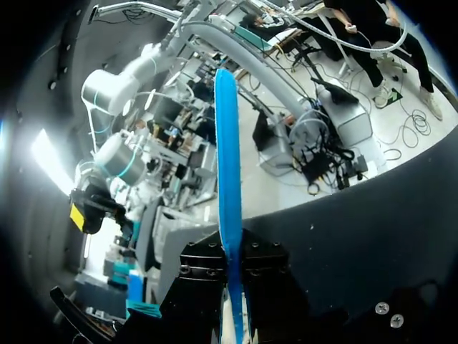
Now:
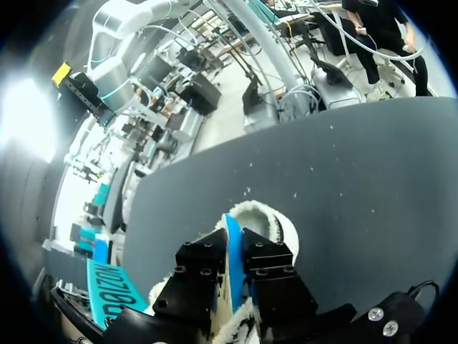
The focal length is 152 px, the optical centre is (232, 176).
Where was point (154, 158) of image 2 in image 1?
[181, 193]
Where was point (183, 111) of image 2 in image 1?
[201, 148]
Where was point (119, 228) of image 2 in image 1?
[153, 267]
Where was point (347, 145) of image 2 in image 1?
[322, 247]
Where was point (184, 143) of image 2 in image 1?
[207, 179]
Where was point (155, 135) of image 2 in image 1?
[179, 172]
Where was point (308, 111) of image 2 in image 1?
[320, 135]
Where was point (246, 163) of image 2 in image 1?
hidden
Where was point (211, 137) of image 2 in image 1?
hidden
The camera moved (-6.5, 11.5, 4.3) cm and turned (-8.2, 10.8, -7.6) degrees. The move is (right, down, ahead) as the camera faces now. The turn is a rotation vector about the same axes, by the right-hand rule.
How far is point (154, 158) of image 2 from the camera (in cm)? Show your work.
In image 1: (181, 193)
Lens distortion: too large to triangulate
Estimated depth ≈ 283.0 cm
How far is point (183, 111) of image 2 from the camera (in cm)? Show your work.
In image 1: (201, 148)
Lens distortion: too large to triangulate
Estimated depth ≈ 190.8 cm
